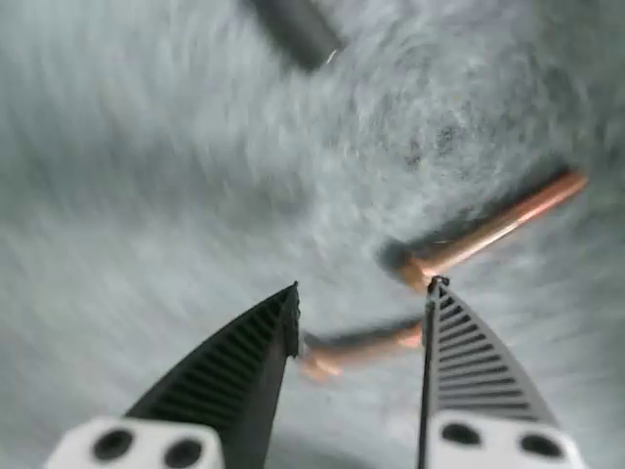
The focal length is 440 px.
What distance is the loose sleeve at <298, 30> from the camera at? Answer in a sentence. The camera sees the loose sleeve at <298, 30> at a depth of 6 inches.
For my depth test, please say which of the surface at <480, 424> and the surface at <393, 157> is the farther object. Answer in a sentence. Comparing how far the surface at <480, 424> and the surface at <393, 157> are from the camera, the farther is the surface at <393, 157>.
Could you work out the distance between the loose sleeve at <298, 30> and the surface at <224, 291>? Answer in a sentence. The straight-line distance between the loose sleeve at <298, 30> and the surface at <224, 291> is 4 inches.
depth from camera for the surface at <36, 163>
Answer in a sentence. The z-distance from the camera to the surface at <36, 163> is 7 inches.
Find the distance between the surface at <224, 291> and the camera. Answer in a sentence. Judging by eye, the surface at <224, 291> is 8 inches from the camera.
